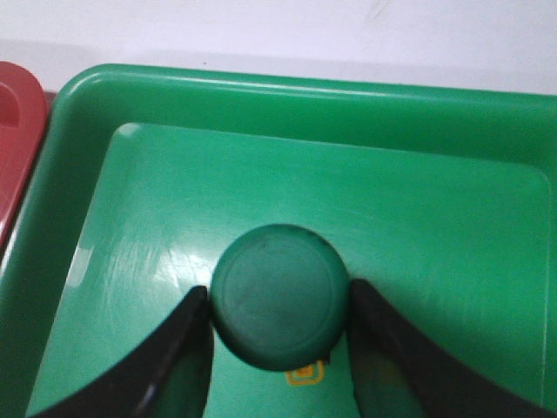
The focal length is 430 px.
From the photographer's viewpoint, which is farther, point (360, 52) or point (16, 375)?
point (360, 52)

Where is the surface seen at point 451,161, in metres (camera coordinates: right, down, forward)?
(0.081, -0.017, 0.199)

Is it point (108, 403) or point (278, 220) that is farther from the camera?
point (278, 220)

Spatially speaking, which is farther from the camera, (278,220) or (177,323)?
(278,220)

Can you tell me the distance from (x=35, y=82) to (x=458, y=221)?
211 millimetres

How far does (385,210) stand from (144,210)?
12.0 centimetres

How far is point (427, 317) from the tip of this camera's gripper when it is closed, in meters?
0.092

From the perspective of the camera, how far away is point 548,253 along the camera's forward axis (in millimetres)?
182

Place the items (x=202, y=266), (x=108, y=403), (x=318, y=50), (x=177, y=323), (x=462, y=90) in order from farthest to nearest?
(x=318, y=50) > (x=202, y=266) > (x=462, y=90) > (x=177, y=323) > (x=108, y=403)

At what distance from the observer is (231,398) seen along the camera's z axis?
0.186m

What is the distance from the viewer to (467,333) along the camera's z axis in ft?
0.587

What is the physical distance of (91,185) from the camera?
222 millimetres

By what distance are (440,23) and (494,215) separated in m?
0.100

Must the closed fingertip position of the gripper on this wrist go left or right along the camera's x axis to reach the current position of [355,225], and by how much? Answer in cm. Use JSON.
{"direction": "right", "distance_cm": 3.4}

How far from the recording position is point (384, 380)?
82 millimetres

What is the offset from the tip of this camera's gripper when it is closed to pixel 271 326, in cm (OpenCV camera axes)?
(-0.4, 0.1, -0.5)

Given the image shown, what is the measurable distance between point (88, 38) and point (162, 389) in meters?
0.244

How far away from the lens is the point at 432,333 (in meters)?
0.181

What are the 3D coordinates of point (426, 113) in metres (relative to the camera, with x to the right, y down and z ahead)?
(0.063, -0.036, 0.182)

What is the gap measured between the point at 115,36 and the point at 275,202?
0.142m

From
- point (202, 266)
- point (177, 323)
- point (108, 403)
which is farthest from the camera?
point (202, 266)

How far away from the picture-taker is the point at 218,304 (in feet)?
0.374

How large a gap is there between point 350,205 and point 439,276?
4.9 centimetres

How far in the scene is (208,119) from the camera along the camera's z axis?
0.713ft

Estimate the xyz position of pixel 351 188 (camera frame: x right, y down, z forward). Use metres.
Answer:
(0.036, -0.005, 0.204)

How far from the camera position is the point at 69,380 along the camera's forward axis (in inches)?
7.81

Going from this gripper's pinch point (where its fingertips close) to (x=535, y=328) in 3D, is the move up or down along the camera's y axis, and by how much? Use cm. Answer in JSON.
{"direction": "down", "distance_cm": 2.1}
